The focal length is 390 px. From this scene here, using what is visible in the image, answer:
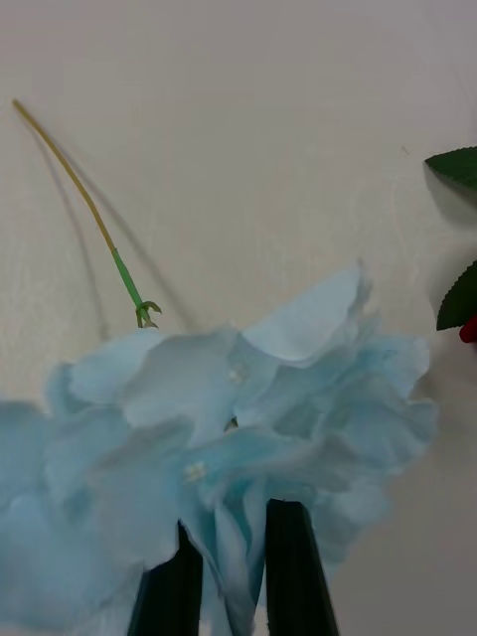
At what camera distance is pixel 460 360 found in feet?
0.729

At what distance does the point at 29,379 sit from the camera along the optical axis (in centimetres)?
20.6

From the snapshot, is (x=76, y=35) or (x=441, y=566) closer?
(x=441, y=566)

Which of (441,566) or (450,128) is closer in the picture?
(441,566)

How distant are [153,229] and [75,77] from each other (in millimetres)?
110

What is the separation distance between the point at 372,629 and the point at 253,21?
361 millimetres

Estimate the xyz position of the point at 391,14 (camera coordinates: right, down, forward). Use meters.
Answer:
(0.103, -0.203, 0.257)

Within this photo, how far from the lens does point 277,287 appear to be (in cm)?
22.3

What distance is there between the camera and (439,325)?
0.733ft

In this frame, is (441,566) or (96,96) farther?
(96,96)

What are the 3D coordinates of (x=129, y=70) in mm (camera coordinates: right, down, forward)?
(-66, -154, 239)

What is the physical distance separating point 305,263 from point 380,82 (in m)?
0.133

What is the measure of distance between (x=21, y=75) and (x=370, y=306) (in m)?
0.251

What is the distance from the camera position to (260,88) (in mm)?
242

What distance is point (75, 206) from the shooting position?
223 millimetres

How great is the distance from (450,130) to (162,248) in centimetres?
19.7

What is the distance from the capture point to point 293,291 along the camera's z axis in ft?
0.735

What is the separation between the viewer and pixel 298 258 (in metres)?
0.226

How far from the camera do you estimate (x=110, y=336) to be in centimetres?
21.2

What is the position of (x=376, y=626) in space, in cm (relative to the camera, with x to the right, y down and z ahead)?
(7.2, 15.8, 19.8)

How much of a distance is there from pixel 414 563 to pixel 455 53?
0.314m
